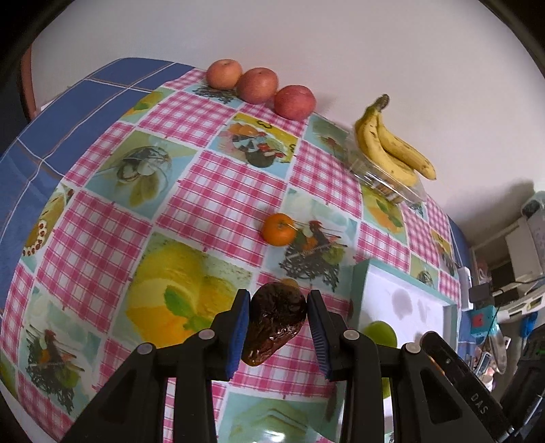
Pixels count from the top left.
Input: How much is the width of the tangerine at [279, 231]?
1: 19 millimeters 2: 35 millimeters
Output: 2: 35 millimeters
